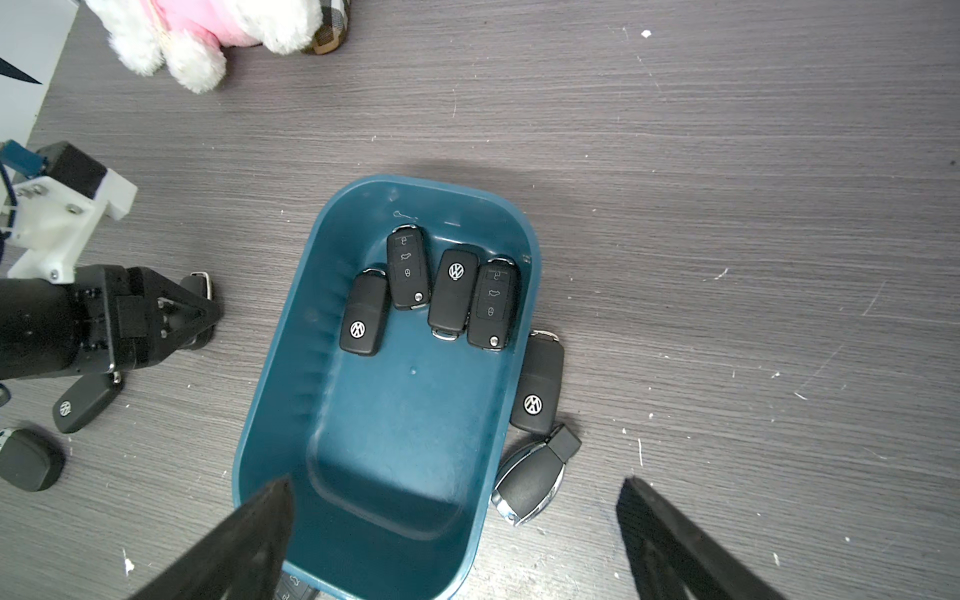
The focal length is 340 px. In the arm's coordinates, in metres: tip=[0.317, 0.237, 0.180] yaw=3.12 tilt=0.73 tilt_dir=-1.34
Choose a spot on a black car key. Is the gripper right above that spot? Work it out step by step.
Black car key: pixel (405, 242)
Going straight down, the gripper lands at: (507, 441)
Gap right in the image ≈ -0.083 m
Gap up in the image ≈ 0.134 m
Image right, in the arm's axes = (cos(yaw), sin(yaw)) = (cos(3.12), sin(3.12)) = (-1.000, 0.022)
Image up, in the arm's axes = (-sin(yaw), cos(yaw)) = (-0.022, -1.000)
Move = gap right × image right + gap up × image up = -0.083 × (-1.000, 0.022) + 0.134 × (-0.022, -1.000) = (0.080, -0.136) m
New position = tip + move = (0.317, 0.237) + (0.080, -0.136) = (0.397, 0.101) m
Distance to move = √(0.080² + (-0.136)²) = 0.158 m
Lined up (within 0.02 m)? 0.158 ≥ 0.02, so no
